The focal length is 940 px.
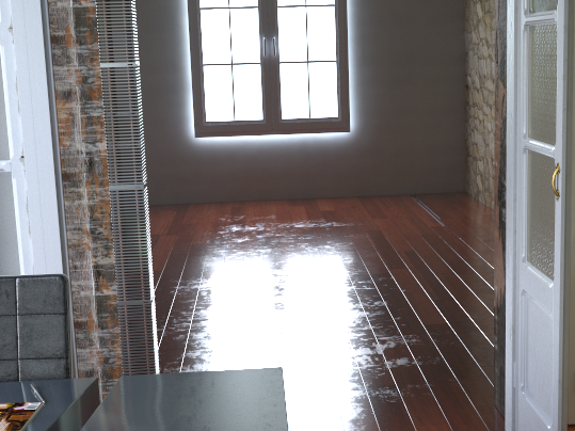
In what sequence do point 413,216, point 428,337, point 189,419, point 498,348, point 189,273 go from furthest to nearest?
point 413,216, point 189,273, point 428,337, point 498,348, point 189,419

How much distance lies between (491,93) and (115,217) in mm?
6146

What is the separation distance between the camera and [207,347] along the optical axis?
4974 mm

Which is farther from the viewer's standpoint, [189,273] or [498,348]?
[189,273]

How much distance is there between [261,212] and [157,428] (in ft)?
22.6

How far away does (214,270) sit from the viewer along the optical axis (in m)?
6.74

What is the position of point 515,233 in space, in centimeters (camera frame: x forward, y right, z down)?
(349, 85, 7)

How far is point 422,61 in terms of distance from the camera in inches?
381

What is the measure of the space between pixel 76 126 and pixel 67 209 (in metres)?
0.28

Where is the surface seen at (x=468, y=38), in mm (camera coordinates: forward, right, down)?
(9497, 1836, -1786)

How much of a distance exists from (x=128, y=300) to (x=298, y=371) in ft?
4.94

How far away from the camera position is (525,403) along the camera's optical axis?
3.45m

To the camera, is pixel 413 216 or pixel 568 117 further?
pixel 413 216

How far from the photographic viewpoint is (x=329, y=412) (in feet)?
13.1

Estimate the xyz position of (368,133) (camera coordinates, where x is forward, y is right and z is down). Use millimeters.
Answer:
(9779, 843, -846)

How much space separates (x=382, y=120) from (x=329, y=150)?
64 cm

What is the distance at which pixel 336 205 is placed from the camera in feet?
30.7

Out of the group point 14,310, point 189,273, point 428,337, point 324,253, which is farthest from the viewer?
point 324,253

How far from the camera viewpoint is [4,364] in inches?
105

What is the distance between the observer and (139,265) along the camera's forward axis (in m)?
3.22

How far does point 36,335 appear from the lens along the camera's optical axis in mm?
2661

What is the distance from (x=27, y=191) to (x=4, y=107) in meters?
0.46

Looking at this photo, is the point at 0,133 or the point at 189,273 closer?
the point at 0,133
